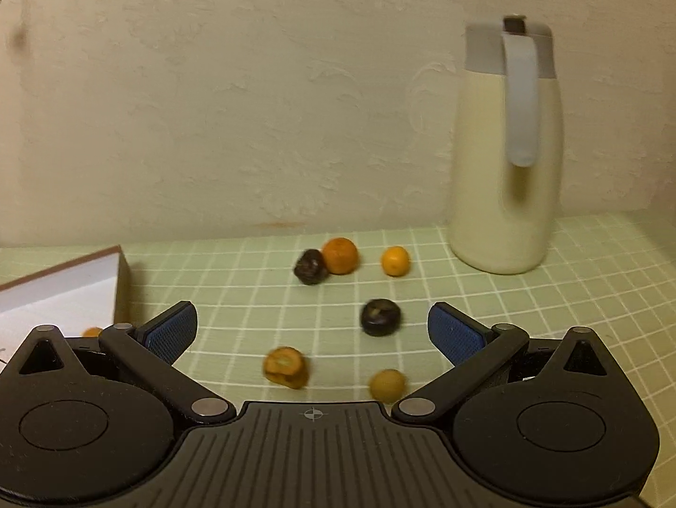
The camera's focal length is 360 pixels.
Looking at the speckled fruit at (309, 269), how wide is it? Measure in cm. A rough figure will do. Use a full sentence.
A grasp on the speckled fruit at (309, 269) requires a jaw opening of about 4 centimeters.
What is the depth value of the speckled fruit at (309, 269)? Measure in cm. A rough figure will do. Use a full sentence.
The camera sees the speckled fruit at (309, 269) at a depth of 39 centimeters.
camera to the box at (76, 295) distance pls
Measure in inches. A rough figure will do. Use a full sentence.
The distance from the camera to the box at (76, 295) is 16 inches.
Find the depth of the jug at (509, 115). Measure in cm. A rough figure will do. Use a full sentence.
In camera coordinates, the jug at (509, 115) has a depth of 25 centimeters.
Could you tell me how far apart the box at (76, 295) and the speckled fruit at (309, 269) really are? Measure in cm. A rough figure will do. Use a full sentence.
The real-world distance between the box at (76, 295) and the speckled fruit at (309, 269) is approximately 34 centimeters.
